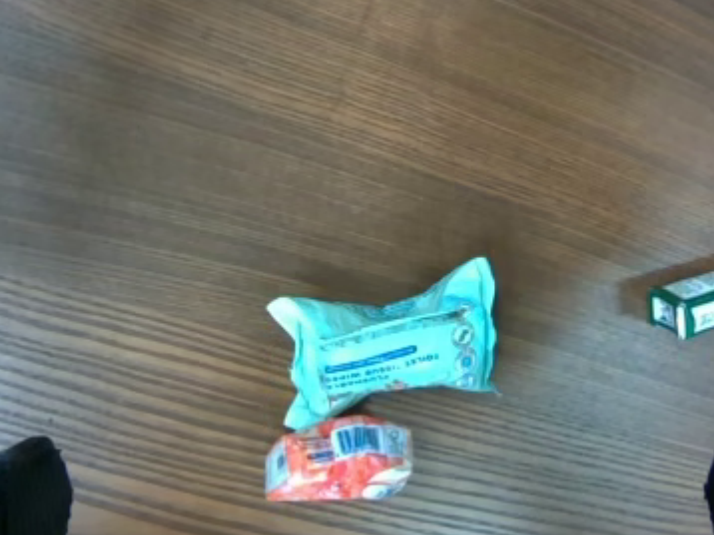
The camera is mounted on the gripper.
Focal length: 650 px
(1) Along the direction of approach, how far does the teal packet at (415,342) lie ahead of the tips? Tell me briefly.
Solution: Approx. 8.2 in.
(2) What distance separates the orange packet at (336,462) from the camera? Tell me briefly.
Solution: Close to 12.9 in.
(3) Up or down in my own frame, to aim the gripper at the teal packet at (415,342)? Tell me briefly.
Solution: Move the gripper down.
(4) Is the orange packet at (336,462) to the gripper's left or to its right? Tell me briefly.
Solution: Left, I think.
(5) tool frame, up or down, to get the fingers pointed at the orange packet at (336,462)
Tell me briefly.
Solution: The gripper should go down.
